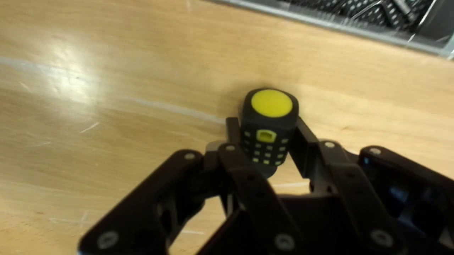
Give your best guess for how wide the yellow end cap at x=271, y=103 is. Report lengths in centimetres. Roughly 2.3 cm.
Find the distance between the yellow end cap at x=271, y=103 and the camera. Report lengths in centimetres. Looks like 14.7 cm.
